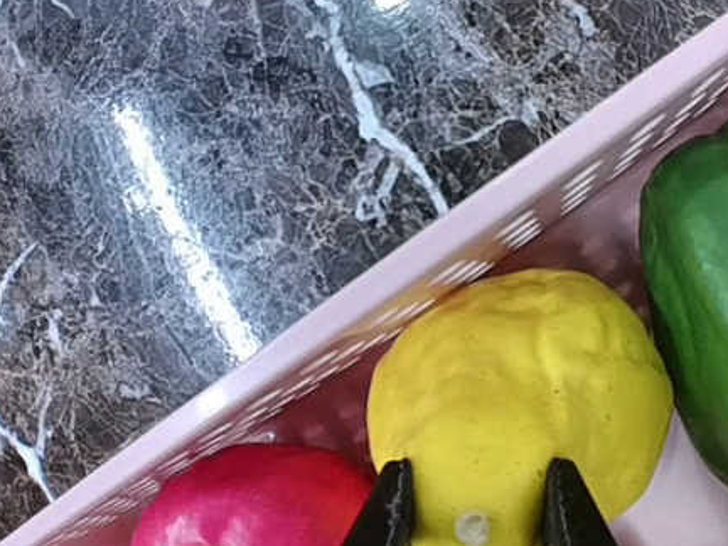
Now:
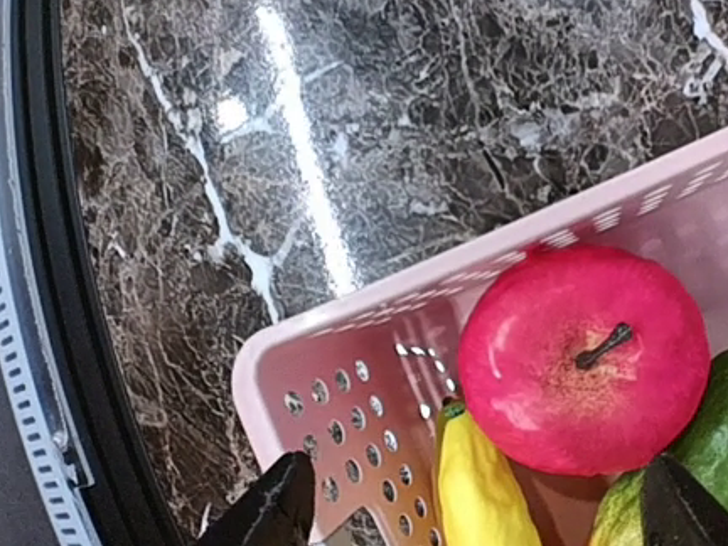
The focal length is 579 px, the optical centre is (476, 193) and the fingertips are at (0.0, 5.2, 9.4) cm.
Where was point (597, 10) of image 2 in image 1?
[247, 135]
